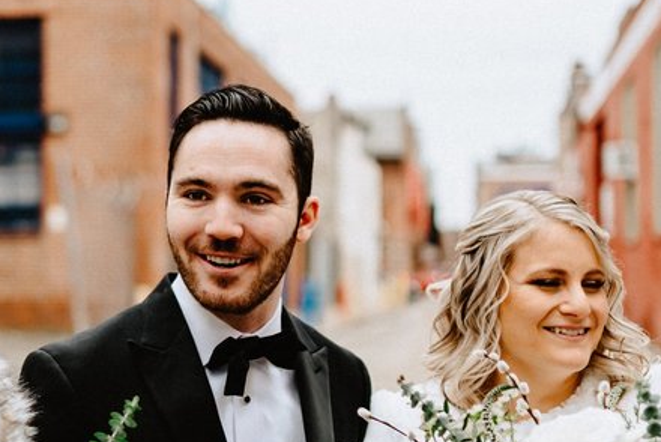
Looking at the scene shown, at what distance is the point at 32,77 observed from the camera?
82.3ft

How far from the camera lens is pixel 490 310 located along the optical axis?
3.10m

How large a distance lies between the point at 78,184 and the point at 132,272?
2.39 meters

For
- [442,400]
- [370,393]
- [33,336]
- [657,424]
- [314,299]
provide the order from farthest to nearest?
[314,299], [33,336], [370,393], [442,400], [657,424]

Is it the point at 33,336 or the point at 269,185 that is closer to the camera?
the point at 269,185

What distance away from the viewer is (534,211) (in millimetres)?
3142

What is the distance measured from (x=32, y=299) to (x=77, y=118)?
14.2 ft

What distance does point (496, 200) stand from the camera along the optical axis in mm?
3335

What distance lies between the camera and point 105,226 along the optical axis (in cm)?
2462

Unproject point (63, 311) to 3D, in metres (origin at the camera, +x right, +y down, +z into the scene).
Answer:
(-5.85, 2.00, 23.56)

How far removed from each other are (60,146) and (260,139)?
22711 millimetres

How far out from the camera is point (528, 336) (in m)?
3.02

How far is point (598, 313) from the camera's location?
302cm

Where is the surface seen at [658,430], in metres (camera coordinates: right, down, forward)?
(0.61, 0.39, 2.14)

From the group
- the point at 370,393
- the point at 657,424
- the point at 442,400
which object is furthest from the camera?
the point at 370,393

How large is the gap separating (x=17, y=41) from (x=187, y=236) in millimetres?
23747

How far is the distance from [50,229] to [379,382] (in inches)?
392

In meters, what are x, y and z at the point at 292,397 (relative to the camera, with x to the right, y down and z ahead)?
(-0.11, 0.49, 3.06)

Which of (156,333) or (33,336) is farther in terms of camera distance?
(33,336)

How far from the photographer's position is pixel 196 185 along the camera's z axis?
2859mm

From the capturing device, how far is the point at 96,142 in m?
24.7

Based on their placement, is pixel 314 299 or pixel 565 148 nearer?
pixel 314 299

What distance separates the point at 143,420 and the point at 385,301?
210ft
